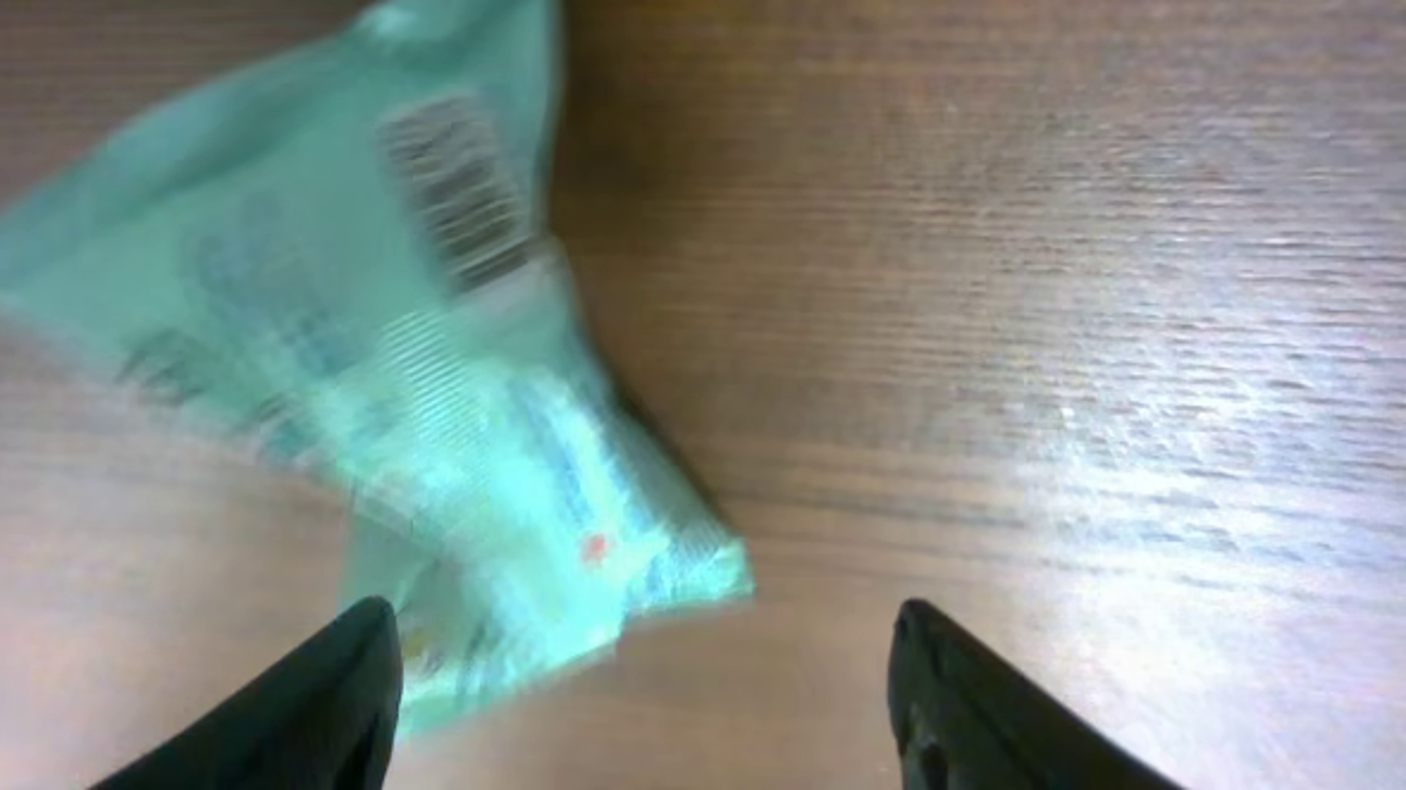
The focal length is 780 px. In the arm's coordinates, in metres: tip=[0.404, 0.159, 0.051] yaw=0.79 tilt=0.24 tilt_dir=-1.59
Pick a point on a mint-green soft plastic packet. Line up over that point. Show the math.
Mint-green soft plastic packet: pixel (285, 261)
Going straight down, the gripper lands at: (690, 378)
Gap right in the picture ≈ -0.043 m
Gap up in the picture ≈ 0.042 m
Picture right, in the arm's axes = (cos(yaw), sin(yaw)) = (cos(0.79), sin(0.79)) = (0.704, 0.710)
Picture up, in the arm's axes = (-sin(yaw), cos(yaw)) = (-0.710, 0.704)
Move = gap right × picture right + gap up × picture up = -0.043 × (0.704, 0.710) + 0.042 × (-0.710, 0.704) = (-0.060, -0.001) m
Goal = tip + move = (0.404, 0.159) + (-0.060, -0.001) = (0.344, 0.158) m
Distance to move = √((-0.060)² + (-0.001)²) = 0.060 m
Already lined up (within 0.02 m)? 0.060 ≥ 0.02, so no
